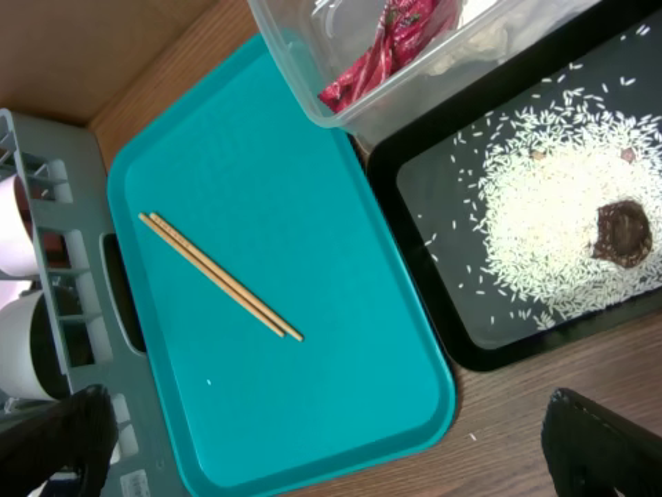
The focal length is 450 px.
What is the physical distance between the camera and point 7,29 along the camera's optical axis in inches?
17.18

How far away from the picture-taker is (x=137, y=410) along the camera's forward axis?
1.468 feet

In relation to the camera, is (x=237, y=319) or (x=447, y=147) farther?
(x=237, y=319)

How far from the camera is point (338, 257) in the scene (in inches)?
15.81

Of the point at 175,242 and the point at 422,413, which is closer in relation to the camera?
the point at 422,413

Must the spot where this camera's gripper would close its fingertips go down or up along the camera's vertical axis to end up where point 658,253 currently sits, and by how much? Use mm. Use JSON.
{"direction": "up", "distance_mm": 31}

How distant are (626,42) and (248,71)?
33.5 cm

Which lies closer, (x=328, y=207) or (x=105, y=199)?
(x=328, y=207)

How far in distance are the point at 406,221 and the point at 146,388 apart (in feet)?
1.054

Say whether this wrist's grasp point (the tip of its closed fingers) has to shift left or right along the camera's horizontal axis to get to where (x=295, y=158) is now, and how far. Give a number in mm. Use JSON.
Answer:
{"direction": "left", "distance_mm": 33}

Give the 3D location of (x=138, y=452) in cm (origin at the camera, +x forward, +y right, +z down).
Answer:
(42.7, -18.5, 19.6)

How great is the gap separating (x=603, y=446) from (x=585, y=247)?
0.271 m

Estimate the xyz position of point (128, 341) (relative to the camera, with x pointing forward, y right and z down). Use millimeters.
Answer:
(477, -217, 100)

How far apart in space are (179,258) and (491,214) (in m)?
0.327

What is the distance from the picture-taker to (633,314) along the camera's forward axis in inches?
11.49

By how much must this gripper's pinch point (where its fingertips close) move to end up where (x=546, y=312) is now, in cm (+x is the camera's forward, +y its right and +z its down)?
(22.5, 15.5, 1.1)

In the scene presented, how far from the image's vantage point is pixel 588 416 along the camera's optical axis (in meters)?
0.080

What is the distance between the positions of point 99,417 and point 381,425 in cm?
31.7

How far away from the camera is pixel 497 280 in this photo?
0.337 metres

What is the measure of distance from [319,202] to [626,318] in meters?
0.255

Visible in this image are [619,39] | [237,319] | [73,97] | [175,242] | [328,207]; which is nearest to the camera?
[619,39]

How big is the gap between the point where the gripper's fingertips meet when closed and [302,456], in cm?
34.6

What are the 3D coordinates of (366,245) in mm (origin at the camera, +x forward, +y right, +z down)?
(390, 31, -3)

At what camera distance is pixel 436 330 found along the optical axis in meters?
0.341

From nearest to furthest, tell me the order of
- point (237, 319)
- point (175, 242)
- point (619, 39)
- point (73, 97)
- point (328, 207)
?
point (619, 39), point (328, 207), point (237, 319), point (175, 242), point (73, 97)

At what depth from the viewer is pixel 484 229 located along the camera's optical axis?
34.4cm

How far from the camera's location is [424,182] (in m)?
0.369
